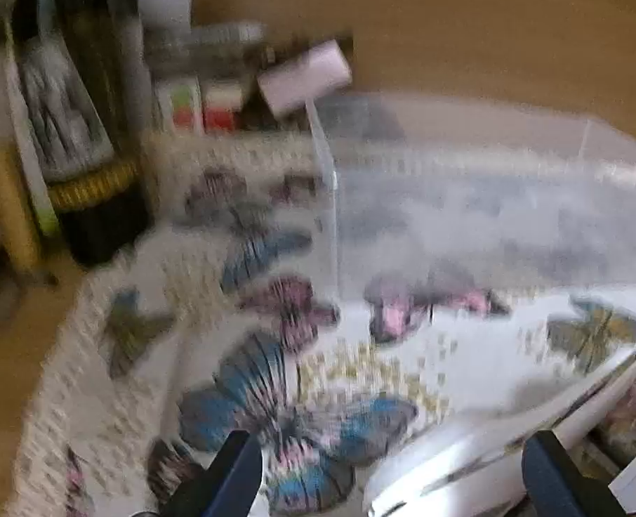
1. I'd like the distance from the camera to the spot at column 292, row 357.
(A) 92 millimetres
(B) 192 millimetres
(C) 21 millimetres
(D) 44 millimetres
B
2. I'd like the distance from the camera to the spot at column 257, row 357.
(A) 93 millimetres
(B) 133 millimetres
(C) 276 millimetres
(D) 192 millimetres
D
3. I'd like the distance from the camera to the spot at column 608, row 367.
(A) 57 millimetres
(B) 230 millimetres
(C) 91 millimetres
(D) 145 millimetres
D
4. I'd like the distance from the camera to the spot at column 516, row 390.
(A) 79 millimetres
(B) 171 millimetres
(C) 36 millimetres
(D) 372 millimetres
B
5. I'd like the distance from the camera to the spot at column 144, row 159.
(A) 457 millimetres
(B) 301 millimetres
B
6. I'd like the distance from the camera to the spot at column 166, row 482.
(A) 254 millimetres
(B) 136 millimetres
B
